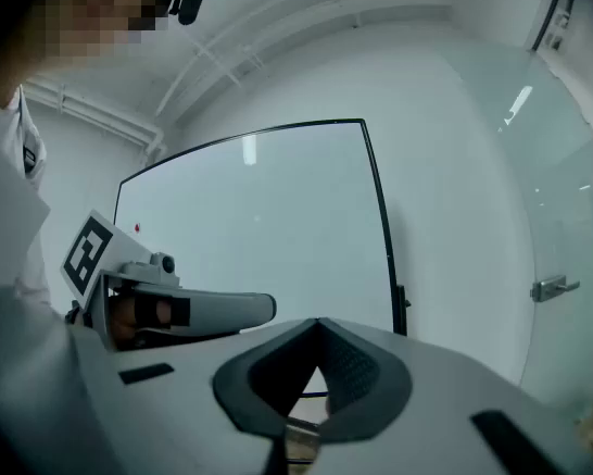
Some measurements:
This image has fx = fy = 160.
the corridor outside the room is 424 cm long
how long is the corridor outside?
the corridor outside is 424 cm long.
Could you check which is nearer to the camera, point x=173, y=177 or point x=320, y=298?
point x=320, y=298
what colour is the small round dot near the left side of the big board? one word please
red
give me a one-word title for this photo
whiteboard
The board at x=259, y=216 is how far from the camera, in centimeters?
48.7
the depth at point x=163, y=270, in centimeters?
17.0
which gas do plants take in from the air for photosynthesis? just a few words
carbon dioxide
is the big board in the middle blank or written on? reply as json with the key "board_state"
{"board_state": "blank"}
Quick one: depth of point x=276, y=162, in centimeters?
49.4
